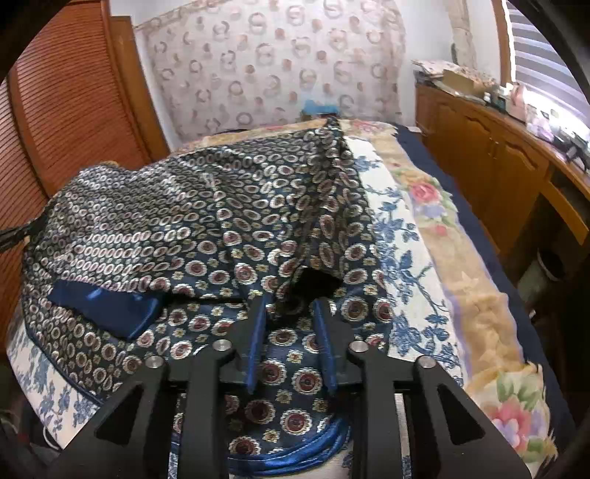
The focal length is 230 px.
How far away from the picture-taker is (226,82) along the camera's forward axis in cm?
157.2

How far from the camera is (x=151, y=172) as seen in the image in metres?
0.343

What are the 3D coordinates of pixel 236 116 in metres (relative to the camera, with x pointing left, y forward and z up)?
(0.473, 1.805, 1.174)

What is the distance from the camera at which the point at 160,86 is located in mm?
1536

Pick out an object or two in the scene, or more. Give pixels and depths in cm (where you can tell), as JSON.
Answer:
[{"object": "wooden sideboard", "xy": [498, 158]}, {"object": "bed", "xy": [417, 258], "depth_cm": 15.0}]

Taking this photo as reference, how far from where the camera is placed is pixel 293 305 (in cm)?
13.5

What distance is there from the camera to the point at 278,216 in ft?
0.610

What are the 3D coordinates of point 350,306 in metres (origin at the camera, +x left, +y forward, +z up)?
(-0.036, 0.125, -0.035)

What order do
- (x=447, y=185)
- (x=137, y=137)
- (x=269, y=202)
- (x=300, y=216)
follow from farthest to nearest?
(x=137, y=137)
(x=447, y=185)
(x=269, y=202)
(x=300, y=216)

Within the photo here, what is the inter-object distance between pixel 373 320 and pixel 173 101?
2398mm

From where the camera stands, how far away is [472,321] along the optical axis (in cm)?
31.9

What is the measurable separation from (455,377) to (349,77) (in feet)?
6.740

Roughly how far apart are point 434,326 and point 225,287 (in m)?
0.141

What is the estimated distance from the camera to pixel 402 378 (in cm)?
6.2

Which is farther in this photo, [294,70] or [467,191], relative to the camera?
[294,70]

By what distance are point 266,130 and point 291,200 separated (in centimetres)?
127.2

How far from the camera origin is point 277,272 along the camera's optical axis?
146 millimetres

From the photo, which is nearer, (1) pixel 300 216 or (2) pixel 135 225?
(1) pixel 300 216
